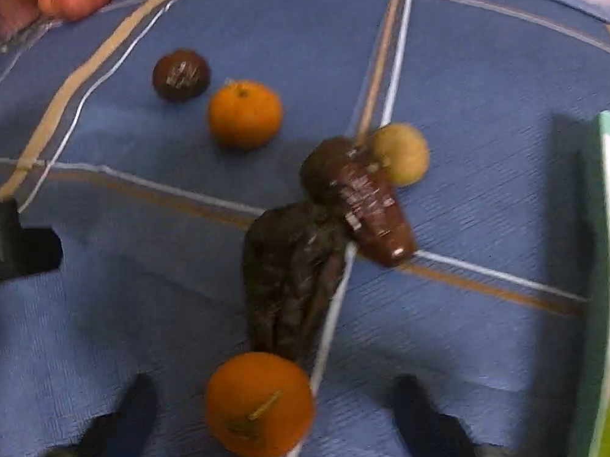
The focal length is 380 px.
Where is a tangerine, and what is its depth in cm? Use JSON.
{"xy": [258, 397], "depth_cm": 10.5}
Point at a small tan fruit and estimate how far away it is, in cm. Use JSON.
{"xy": [401, 148], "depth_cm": 13.8}
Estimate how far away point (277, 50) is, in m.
0.20
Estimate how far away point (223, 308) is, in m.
0.15
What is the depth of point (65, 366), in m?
0.15
